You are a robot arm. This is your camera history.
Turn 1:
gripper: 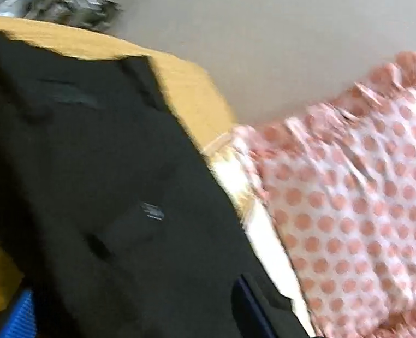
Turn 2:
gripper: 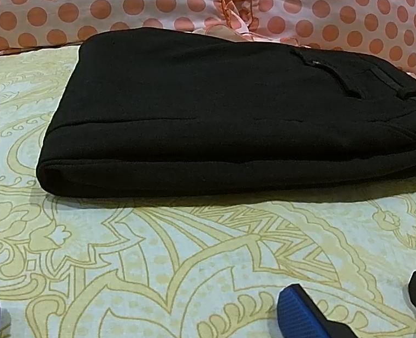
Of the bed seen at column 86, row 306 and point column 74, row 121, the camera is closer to the bed seen at column 86, row 306.
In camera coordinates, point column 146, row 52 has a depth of 28 cm.
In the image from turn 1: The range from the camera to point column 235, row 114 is 69 cm.
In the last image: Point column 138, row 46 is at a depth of 29 cm.
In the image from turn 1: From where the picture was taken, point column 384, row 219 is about 54 cm away.
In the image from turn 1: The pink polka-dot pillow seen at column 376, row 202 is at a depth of 54 cm.
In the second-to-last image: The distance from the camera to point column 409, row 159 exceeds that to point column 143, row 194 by 36 cm.
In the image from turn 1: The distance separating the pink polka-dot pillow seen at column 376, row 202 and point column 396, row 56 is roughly 29 cm.
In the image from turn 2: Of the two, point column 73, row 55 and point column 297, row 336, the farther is point column 73, row 55.
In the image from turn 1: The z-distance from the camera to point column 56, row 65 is 15 cm.
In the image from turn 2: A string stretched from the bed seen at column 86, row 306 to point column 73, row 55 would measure 34 cm.
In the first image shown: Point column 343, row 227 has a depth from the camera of 54 cm.
